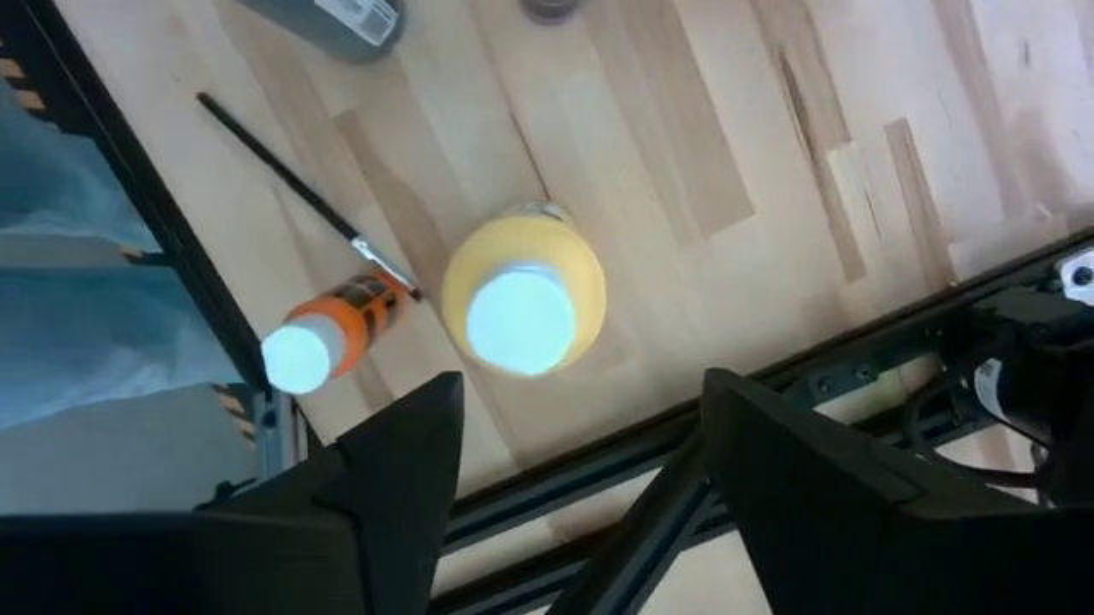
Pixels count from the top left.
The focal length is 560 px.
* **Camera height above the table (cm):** 29.5
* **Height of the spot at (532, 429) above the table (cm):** 0.0
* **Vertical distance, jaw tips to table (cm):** 19.3
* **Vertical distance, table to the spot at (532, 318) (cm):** 16.3
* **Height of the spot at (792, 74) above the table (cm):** 0.0
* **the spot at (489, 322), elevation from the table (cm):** 16.2
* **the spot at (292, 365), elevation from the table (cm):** 9.9
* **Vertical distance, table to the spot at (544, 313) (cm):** 16.3
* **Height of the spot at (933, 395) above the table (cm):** 2.3
